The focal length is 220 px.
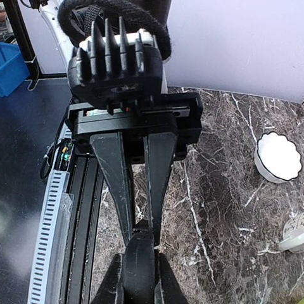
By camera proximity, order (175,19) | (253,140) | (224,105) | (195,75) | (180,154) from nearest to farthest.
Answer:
(180,154)
(175,19)
(253,140)
(224,105)
(195,75)

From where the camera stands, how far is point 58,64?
2.035 ft

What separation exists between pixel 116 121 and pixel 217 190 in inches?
15.19

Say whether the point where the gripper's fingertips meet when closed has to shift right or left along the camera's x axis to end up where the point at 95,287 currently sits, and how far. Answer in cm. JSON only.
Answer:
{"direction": "left", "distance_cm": 9.7}

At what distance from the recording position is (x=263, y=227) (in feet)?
1.40

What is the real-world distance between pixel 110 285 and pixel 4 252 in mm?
450

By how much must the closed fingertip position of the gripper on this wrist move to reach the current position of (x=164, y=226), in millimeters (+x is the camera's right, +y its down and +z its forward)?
(31, 98, 328)

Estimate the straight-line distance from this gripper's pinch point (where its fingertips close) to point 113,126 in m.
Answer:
0.09

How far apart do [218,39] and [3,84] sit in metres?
0.66

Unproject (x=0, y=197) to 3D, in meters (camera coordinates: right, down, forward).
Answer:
(-0.357, 0.108, 0.418)

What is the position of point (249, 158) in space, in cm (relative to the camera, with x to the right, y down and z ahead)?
(25.1, 1.7, 51.8)

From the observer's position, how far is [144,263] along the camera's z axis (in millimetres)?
74

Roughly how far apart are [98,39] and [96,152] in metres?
0.08

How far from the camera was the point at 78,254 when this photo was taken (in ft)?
1.24

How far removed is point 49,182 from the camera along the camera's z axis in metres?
0.45

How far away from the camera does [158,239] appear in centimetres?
13.7

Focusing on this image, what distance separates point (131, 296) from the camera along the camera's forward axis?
0.06m

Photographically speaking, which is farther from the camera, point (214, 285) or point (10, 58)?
point (10, 58)

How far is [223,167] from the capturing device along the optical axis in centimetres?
50.1

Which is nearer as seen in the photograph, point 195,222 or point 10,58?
point 195,222

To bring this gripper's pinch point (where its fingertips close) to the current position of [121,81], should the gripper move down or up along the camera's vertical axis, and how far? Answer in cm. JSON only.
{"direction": "up", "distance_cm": 7.7}

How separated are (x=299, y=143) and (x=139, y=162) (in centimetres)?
58.9

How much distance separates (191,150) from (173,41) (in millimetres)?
310

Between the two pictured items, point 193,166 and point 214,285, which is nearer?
point 214,285

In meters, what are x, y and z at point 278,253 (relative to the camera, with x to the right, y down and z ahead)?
(0.287, 0.224, 0.394)

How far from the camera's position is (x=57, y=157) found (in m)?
0.49

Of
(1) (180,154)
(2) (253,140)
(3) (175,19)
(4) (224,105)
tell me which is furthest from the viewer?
(4) (224,105)
